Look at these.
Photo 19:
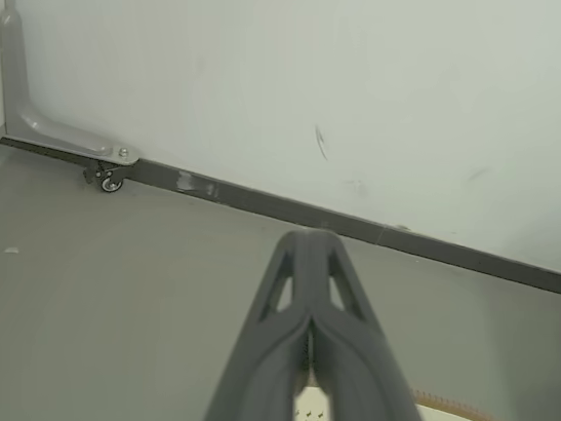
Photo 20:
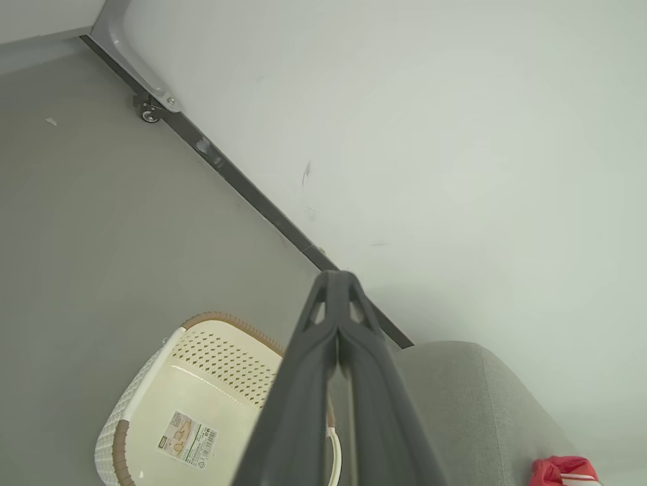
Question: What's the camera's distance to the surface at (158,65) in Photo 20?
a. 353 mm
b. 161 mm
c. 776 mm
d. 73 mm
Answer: c

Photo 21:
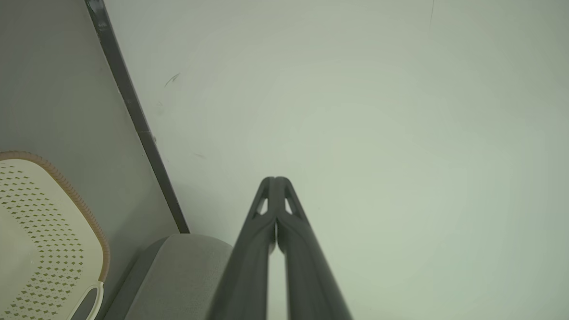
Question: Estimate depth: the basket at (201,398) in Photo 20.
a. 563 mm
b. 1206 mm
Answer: a

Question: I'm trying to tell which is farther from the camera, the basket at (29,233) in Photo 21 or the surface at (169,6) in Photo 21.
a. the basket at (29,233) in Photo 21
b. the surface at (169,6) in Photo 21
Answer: b

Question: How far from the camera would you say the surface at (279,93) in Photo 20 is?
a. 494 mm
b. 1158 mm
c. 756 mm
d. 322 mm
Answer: c

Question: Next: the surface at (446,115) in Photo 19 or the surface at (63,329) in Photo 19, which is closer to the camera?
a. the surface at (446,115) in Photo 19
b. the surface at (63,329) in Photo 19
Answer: b

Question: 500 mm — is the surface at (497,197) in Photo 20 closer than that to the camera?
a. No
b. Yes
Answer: a

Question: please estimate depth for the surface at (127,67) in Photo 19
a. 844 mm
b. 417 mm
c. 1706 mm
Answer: a

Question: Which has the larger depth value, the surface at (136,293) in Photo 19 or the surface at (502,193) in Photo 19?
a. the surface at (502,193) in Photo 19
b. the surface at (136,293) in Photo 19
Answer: a

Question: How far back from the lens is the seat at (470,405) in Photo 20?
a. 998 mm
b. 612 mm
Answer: b

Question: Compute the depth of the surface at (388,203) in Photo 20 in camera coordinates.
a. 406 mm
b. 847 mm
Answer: b

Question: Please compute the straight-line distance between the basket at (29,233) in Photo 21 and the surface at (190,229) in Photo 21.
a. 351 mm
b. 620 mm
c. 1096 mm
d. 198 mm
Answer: b

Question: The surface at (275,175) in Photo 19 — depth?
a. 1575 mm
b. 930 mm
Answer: b

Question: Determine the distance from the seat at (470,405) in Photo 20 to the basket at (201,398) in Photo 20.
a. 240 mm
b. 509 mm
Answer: b

